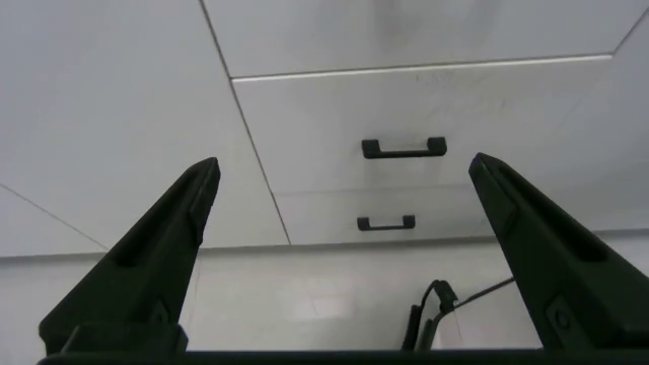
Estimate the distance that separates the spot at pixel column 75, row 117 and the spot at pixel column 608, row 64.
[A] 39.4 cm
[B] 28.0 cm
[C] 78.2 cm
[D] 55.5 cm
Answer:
[D]
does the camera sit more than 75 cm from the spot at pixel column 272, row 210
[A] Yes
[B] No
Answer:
[B]
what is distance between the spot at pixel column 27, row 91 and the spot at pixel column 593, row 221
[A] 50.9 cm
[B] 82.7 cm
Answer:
[B]
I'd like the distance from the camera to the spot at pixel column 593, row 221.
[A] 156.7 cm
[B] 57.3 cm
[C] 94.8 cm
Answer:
[B]
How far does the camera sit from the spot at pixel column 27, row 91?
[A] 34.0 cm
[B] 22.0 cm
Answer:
[A]
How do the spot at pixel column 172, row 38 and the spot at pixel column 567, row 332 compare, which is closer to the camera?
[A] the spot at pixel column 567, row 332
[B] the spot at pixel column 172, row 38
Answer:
[A]
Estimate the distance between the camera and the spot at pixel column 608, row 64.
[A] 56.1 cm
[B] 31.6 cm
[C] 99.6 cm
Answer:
[B]
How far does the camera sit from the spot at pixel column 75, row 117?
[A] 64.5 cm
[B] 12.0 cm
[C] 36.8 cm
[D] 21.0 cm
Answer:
[C]
